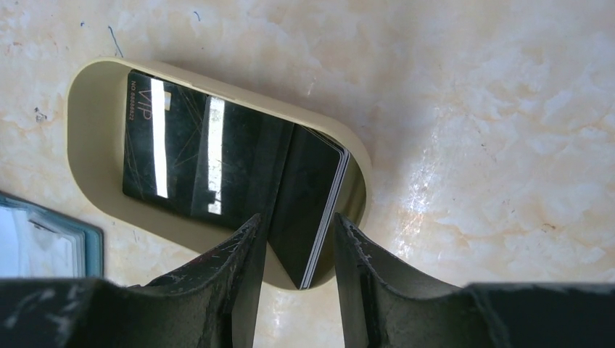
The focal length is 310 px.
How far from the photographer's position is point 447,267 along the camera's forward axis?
7.98 inches

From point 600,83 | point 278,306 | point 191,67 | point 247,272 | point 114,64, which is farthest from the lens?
point 278,306

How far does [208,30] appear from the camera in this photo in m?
0.196

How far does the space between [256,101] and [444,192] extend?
4.85 inches

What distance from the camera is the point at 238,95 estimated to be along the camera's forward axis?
0.167 m

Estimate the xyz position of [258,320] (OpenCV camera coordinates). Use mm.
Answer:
(-40, 118, 255)

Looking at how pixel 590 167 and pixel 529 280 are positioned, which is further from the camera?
pixel 529 280

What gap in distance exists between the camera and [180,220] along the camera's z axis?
0.692 feet

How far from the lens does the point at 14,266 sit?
11.75 inches

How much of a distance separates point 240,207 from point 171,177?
1.97 inches

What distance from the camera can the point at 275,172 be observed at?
0.196m

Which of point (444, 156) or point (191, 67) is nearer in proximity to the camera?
point (444, 156)

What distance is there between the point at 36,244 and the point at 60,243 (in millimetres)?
30

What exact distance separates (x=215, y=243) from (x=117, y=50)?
0.151m

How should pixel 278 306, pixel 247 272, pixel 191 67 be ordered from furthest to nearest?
pixel 278 306 > pixel 191 67 > pixel 247 272

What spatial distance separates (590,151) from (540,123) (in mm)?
30

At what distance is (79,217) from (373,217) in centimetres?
25.2

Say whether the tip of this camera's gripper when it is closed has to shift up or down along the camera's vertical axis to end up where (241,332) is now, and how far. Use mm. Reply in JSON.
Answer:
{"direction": "down", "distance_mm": 23}

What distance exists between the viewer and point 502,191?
0.181 metres

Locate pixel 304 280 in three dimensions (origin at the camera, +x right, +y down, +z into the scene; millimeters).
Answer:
(-2, 59, 177)

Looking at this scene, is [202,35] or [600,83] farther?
[202,35]

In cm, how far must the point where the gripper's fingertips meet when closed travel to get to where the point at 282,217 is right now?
4.9

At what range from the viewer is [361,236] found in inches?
4.41

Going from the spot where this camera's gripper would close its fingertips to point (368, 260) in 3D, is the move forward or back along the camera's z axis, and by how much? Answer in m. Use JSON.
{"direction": "back", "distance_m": 0.060}

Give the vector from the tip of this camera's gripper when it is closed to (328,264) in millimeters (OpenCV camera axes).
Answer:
(16, 29, 27)

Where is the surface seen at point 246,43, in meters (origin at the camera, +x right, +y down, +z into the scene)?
(-0.038, -0.082, 0.193)

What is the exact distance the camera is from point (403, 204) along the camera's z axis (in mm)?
198
